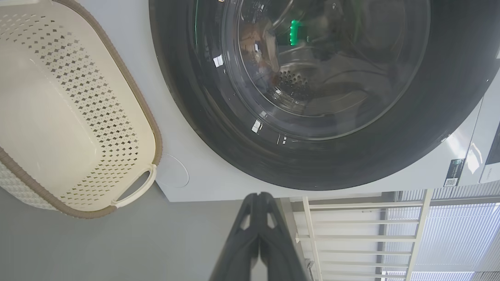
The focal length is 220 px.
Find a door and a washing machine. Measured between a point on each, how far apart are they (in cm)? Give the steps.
Door: pixel (430, 115), depth ≈ 31.7 cm
Washing machine: pixel (201, 183), depth ≈ 52.0 cm
Offset in the image plane ≈ 40.9 cm
Depth offset = 52.0 − 31.7 = 20.3 cm
Distance = √(offset in the image plane² + depth offset²) = √(40.9² + 20.3²) = 45.7 cm
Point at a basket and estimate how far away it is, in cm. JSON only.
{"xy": [150, 123], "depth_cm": 41.6}
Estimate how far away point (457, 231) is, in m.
1.339
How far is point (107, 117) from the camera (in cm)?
40.7
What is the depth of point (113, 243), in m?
0.442
